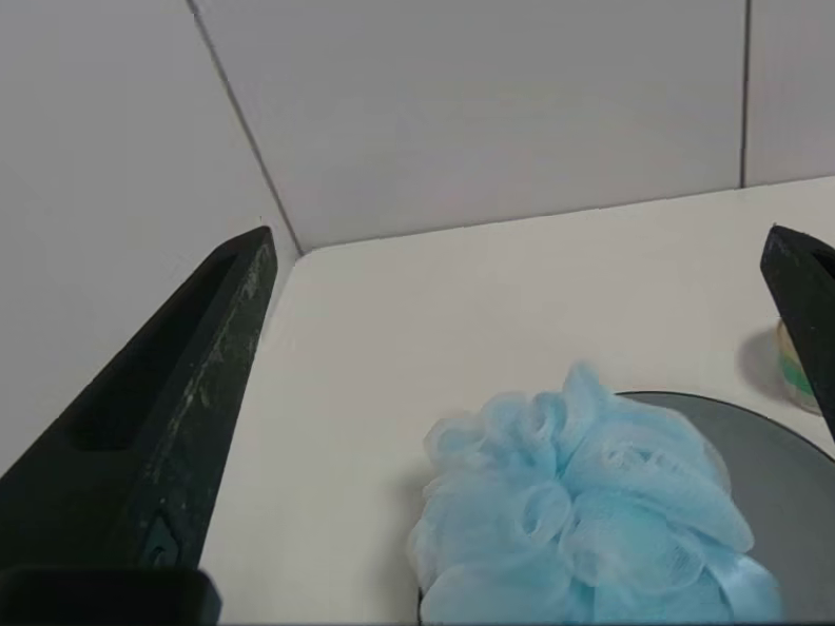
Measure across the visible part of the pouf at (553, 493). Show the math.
True span ≈ 12.5 cm
Edge pixels: (422, 495), (732, 492)
Span in the image = √((732 − 422)² + (495 − 492)²) = 310 px
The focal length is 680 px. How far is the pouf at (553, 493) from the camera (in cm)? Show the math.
Depth = focal length × true span ÷ span in the image = 680 × 12.5 ÷ 310 = 27.4 cm
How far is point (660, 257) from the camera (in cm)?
52.8
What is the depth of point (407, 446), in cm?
43.8
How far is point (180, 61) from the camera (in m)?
0.492
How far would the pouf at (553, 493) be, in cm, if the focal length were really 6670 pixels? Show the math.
Depth = focal length × true span ÷ span in the image = 6670 × 12.5 ÷ 310 = 269.0 cm
